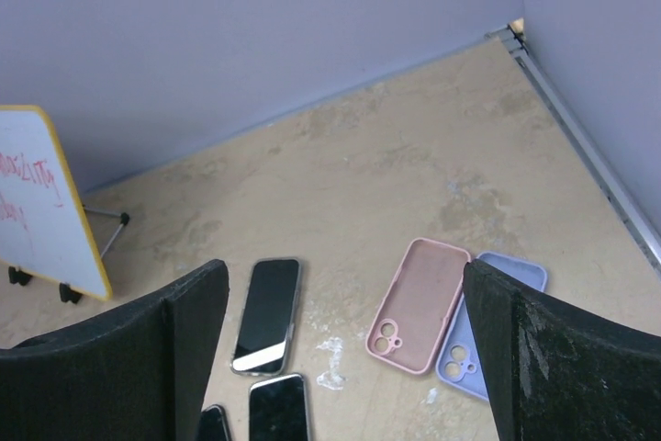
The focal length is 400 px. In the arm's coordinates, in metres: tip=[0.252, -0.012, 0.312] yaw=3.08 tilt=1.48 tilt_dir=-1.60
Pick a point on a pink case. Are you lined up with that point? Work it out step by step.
Pink case: pixel (418, 305)
Spot straight below the gripper: (453, 404)
Gap right in the image: about -0.024 m
Gap up in the image: about 0.104 m
Image right, in the arm's axes = (cos(yaw), sin(yaw)) = (cos(3.08), sin(3.08)) = (-0.998, 0.062)
Image up, in the arm's axes = (-sin(yaw), cos(yaw)) = (-0.062, -0.998)
Move = gap right * image right + gap up * image up = -0.024 * (-0.998, 0.062) + 0.104 * (-0.062, -0.998) = (0.018, -0.105) m
New position = tip + move = (0.252, -0.012) + (0.018, -0.105) = (0.270, -0.117) m
Distance to move = sqrt(0.018^2 + (-0.105)^2) = 0.107 m
Lined up (within 0.02 m)? 0.107 >= 0.02, so no
